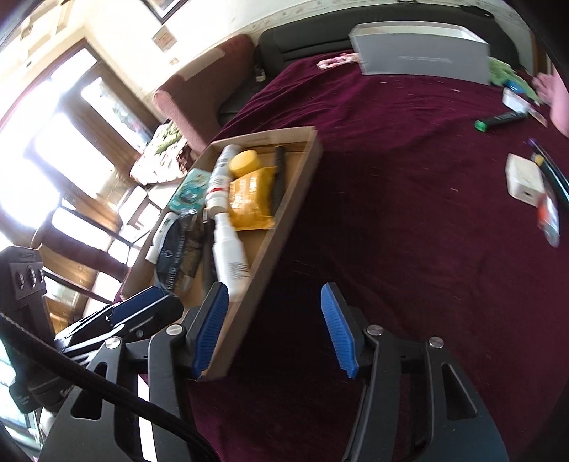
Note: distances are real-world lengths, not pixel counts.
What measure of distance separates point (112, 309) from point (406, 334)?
0.812 feet

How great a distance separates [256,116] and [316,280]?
13.62 inches

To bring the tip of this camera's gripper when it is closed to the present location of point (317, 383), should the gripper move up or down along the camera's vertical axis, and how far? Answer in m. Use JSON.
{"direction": "down", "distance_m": 0.082}

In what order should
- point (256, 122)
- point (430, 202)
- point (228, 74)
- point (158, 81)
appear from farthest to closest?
point (158, 81) → point (228, 74) → point (256, 122) → point (430, 202)

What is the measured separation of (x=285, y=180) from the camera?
0.889ft

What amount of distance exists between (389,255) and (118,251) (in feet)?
8.985

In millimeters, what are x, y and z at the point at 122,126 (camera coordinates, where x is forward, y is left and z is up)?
(2202, 2056, 1461)

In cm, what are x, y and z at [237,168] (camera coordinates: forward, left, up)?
(27.8, 4.7, 8.6)

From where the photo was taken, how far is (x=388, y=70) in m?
0.300

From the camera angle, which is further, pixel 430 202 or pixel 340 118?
pixel 340 118

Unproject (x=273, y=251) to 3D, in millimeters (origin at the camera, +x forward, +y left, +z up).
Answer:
(207, 0, -17)

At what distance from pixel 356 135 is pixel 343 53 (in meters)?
0.382

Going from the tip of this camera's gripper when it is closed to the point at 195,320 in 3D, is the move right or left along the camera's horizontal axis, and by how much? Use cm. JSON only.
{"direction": "left", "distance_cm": 3.4}

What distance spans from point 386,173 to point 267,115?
27.7 cm

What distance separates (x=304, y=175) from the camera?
23.5 cm

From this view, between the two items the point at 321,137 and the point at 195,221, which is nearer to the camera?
the point at 195,221

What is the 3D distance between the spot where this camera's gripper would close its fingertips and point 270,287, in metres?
0.081

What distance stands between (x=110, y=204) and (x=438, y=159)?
129.15 inches

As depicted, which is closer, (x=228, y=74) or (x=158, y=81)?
(x=228, y=74)

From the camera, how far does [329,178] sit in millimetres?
245

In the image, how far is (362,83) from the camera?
31.9cm

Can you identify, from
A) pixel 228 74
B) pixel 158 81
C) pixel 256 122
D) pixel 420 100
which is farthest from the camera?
pixel 158 81

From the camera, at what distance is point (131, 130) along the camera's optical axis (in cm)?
232.5

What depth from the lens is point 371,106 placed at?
0.919 ft

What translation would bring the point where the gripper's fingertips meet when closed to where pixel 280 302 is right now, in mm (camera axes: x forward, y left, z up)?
(67, -5, -27)

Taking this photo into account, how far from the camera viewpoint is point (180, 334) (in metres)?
0.072

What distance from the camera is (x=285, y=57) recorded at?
3.754ft
